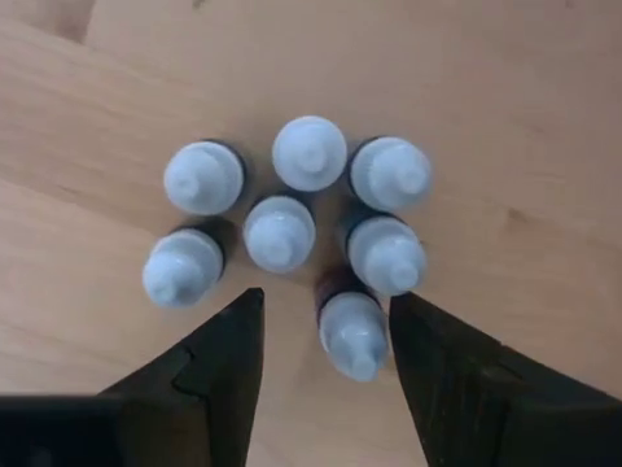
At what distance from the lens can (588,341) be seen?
0.482 feet

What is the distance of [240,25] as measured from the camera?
4.78 inches

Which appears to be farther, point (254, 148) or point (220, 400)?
point (254, 148)

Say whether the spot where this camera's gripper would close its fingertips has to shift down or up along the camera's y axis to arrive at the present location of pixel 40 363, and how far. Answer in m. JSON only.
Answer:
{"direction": "down", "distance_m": 0.025}

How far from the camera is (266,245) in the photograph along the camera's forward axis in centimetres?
9.4

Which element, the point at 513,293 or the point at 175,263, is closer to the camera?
the point at 175,263

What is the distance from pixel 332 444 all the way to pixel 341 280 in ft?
0.205

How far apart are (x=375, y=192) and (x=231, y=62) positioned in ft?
0.209

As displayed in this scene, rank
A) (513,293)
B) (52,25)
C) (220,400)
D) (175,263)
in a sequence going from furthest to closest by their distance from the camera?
(513,293)
(52,25)
(175,263)
(220,400)

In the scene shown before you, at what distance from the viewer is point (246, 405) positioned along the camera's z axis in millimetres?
88

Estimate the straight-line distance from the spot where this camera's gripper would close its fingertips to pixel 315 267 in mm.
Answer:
29

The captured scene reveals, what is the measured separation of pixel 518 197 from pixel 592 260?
3.4cm

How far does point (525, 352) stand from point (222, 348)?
4.8 cm

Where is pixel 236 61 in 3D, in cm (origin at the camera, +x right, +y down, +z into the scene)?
(-2.2, -5.1, 12.3)

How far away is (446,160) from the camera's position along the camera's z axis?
0.132 m

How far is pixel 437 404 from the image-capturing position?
0.275 feet

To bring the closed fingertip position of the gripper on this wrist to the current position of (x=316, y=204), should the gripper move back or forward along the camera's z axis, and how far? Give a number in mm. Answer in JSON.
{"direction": "forward", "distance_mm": 23}

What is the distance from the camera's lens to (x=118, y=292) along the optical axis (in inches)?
5.31

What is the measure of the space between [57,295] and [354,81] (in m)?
0.117

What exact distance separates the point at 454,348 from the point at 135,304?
0.338 ft

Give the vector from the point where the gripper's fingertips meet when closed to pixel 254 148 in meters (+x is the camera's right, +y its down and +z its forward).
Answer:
(-0.024, -0.045, 0.019)

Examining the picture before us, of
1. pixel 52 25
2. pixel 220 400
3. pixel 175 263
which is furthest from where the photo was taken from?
pixel 52 25

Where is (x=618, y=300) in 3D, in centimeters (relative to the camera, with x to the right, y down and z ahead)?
(10.4, 2.3, 14.5)

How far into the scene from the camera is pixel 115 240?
0.432ft

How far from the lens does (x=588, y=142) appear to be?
133mm

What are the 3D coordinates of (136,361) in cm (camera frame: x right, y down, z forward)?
(-5.9, 4.3, 14.0)
